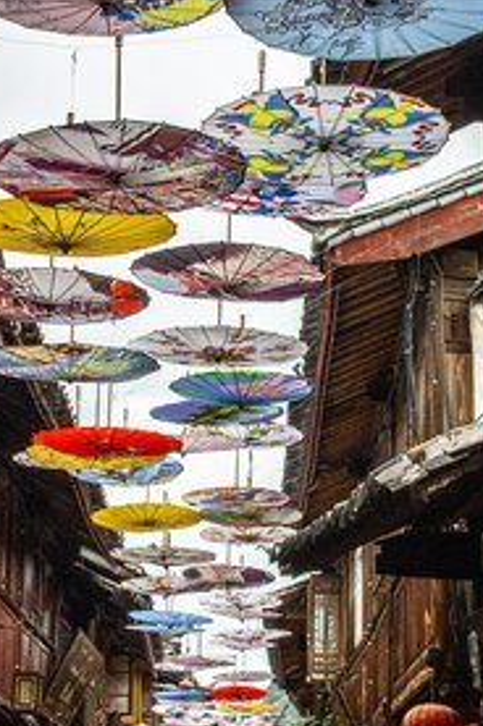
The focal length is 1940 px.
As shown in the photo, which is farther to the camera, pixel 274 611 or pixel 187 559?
pixel 274 611

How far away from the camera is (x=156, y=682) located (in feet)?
201

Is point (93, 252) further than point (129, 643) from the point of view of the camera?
No

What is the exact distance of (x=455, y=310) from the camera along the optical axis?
21770 millimetres

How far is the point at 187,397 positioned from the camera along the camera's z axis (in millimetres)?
22104

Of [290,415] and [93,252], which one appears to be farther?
[290,415]

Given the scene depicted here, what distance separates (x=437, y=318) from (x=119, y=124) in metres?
9.40

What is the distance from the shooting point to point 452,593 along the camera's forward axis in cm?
1881

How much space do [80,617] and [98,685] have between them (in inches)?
264

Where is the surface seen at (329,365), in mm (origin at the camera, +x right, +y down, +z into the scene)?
(1219, 36, 26804)

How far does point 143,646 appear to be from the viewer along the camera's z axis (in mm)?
49811

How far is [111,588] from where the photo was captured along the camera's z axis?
39.1 meters

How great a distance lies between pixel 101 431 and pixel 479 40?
764 centimetres

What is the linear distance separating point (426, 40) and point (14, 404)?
14939mm

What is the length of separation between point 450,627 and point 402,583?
5.82 m

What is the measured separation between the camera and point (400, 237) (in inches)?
823

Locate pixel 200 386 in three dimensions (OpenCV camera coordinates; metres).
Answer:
(-0.45, 0.26, 21.66)

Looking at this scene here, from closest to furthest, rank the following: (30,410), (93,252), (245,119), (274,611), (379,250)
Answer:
1. (245,119)
2. (93,252)
3. (379,250)
4. (30,410)
5. (274,611)

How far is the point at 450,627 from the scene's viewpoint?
18.9 m

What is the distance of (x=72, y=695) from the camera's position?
35.0m

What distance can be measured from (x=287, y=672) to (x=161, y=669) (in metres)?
4.19

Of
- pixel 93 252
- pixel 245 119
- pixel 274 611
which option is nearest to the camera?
pixel 245 119

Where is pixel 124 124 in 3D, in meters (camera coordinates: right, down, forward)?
(-0.81, -1.65, 13.45)
